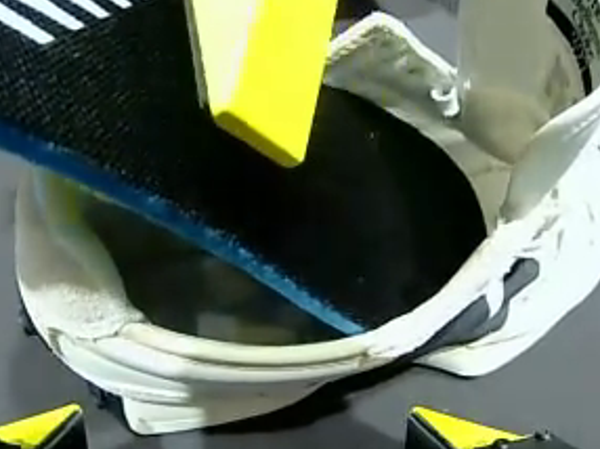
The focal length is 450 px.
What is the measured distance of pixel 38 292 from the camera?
3.77 inches

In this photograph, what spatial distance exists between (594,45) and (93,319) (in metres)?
0.145

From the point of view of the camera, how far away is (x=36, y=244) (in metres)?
0.097

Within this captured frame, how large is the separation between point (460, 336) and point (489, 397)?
2.61 inches

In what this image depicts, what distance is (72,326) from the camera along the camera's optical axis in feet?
0.309

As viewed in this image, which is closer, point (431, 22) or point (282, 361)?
point (282, 361)

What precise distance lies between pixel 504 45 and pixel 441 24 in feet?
0.859

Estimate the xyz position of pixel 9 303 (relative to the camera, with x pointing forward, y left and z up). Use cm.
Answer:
(18.3, 14.3, -3.7)

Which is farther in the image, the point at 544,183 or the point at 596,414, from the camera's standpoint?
the point at 596,414

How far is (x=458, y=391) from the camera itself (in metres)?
0.193

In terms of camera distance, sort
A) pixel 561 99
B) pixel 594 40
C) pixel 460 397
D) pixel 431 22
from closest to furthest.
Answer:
pixel 594 40 → pixel 561 99 → pixel 460 397 → pixel 431 22

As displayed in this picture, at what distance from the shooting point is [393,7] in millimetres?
351

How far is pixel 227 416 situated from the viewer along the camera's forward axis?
165 mm

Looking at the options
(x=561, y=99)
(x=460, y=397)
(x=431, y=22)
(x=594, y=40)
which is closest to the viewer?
(x=594, y=40)

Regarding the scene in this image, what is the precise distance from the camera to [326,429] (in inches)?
6.99

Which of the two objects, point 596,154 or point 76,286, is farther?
point 596,154

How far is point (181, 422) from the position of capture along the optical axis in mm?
163

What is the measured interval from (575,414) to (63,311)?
244mm

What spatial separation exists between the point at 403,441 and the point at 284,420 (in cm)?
5.5

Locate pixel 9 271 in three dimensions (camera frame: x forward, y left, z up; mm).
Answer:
(191, 147, -22)

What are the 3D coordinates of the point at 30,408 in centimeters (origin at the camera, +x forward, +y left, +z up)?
(16.0, 12.0, -8.1)

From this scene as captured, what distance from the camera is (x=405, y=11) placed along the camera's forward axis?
13.81 inches

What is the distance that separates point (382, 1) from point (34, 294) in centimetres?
36.4
